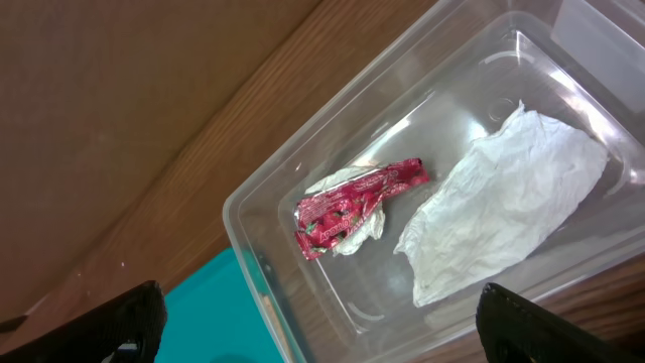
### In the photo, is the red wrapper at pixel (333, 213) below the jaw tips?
no

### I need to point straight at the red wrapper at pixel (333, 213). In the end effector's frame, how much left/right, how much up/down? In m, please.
right by 0.012 and down by 0.088

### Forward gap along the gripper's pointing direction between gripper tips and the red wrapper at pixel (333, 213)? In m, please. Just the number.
0.201

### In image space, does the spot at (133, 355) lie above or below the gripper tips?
below

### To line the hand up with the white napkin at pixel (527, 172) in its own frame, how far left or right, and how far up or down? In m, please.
right by 0.167 and down by 0.032

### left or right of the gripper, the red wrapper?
right

